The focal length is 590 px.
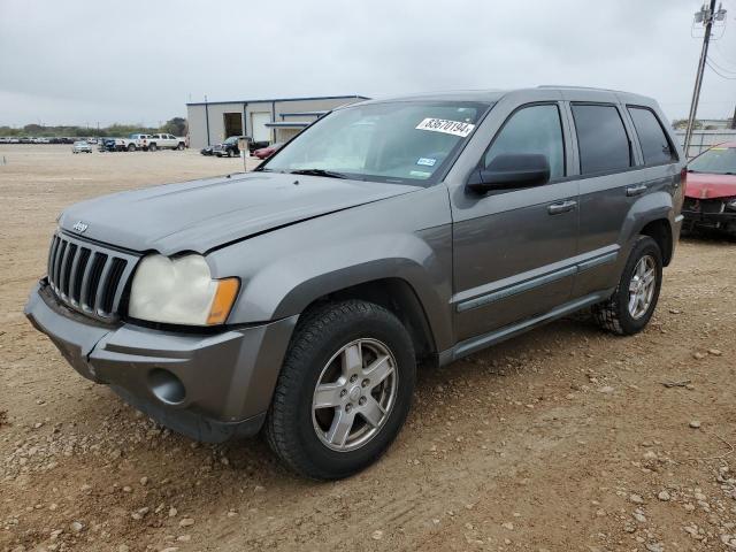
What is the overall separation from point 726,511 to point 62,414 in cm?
335

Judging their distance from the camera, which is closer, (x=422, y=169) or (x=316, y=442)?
(x=316, y=442)

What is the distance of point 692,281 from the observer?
21.3 ft

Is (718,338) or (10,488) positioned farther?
(718,338)

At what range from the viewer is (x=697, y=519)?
98.7 inches

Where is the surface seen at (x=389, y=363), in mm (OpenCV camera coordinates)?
(102, 420, 2830)

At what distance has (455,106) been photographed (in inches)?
136

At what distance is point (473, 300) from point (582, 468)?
3.19ft

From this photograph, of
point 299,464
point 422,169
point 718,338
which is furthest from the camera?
point 718,338

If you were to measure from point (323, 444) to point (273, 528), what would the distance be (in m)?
0.40

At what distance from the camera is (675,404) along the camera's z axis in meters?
3.56

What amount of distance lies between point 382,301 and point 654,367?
7.56ft

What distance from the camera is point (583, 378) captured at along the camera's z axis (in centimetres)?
394

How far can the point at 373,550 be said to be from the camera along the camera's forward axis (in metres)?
2.34

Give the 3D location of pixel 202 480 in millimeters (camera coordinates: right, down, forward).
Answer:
(-774, 958, 2781)

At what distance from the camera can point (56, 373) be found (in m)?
3.83

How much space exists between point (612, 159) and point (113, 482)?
3636 millimetres

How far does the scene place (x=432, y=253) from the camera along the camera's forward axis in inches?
113

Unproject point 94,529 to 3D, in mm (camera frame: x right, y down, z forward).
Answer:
(-1118, 1038, 2426)

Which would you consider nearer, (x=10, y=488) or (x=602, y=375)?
(x=10, y=488)

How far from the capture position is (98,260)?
2.56 meters

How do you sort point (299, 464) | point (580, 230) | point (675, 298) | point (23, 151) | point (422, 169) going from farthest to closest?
point (23, 151) > point (675, 298) > point (580, 230) > point (422, 169) > point (299, 464)

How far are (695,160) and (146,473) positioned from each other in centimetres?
1032
